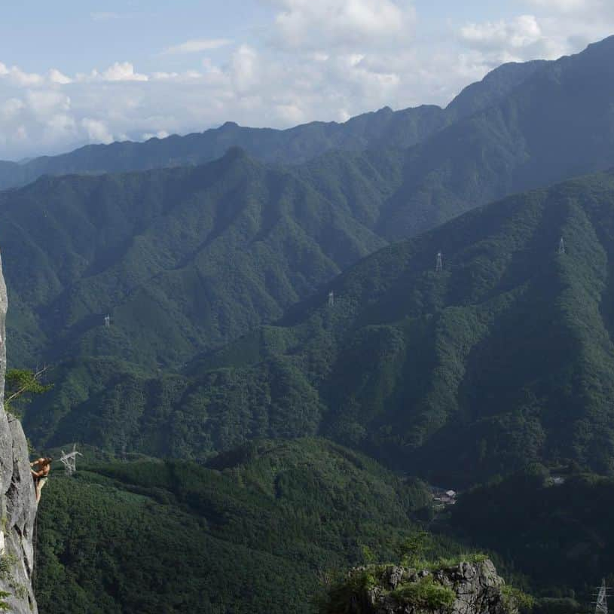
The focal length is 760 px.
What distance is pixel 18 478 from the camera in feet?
89.2

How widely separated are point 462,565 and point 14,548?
658 inches

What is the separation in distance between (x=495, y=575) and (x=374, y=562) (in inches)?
213

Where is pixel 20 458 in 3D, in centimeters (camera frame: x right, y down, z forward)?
(-1061, 561, 2766)

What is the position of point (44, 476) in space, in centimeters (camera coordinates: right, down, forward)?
(-1119, 722, 3179)

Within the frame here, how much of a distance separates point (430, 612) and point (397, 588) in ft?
4.97

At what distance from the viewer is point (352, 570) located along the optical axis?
98.1 ft

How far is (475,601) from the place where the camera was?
28249 mm

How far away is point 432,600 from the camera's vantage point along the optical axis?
89.2 ft

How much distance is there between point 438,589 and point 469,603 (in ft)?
5.50

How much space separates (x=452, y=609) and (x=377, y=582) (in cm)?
285

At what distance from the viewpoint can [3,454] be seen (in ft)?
83.1

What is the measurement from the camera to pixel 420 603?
2726 centimetres

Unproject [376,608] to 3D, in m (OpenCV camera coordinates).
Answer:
(2.51, 10.94, 27.35)

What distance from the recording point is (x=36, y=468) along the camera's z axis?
31.9 metres

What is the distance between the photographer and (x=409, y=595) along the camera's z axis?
90.0 feet

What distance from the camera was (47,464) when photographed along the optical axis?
1268 inches

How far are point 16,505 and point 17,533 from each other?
116 centimetres
